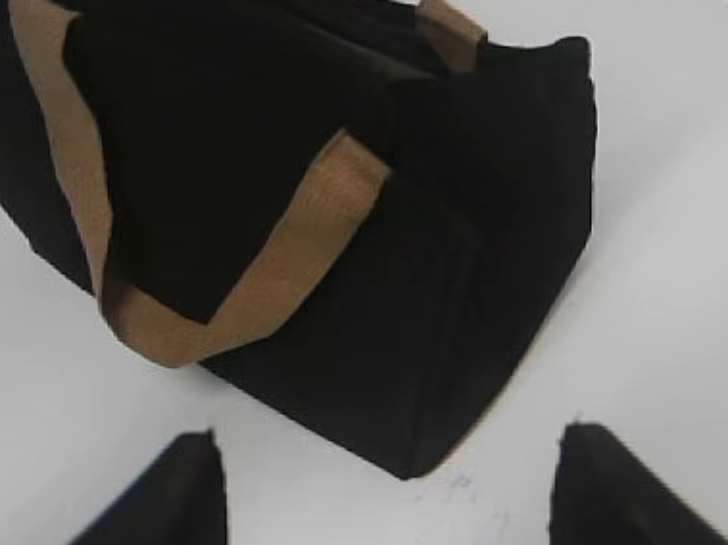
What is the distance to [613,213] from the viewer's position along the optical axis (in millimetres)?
504

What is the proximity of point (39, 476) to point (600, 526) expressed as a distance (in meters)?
0.414

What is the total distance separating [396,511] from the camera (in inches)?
17.58

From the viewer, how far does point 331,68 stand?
32.1cm

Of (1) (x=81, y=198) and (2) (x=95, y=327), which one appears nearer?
(1) (x=81, y=198)

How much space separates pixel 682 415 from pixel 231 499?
0.225m

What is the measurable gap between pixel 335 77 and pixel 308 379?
0.150 meters

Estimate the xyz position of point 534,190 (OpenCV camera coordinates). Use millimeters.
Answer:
(63, -30, 346)

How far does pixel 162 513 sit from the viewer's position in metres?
0.095

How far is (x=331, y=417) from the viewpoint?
1.434 ft

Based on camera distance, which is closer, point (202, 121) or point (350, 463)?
point (202, 121)

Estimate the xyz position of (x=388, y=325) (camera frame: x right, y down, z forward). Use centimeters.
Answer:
(0.9, 2.0, 35.3)

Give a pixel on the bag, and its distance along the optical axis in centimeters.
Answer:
(227, 116), 33.2 centimeters

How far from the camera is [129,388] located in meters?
0.478

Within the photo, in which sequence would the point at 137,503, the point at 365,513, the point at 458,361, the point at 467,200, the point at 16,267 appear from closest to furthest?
the point at 137,503 → the point at 467,200 → the point at 458,361 → the point at 365,513 → the point at 16,267

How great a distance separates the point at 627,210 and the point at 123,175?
0.266 metres

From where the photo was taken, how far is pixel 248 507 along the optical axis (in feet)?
1.480

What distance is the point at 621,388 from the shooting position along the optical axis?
1.527 ft
